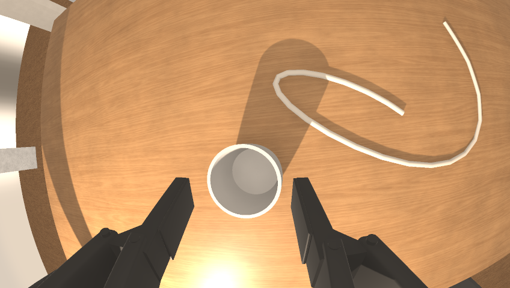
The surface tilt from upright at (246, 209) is 1°.
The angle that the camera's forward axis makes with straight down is 11°.
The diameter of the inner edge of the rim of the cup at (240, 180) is 0.06 m.
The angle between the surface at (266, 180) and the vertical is 90°.
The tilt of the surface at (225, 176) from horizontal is 85°.
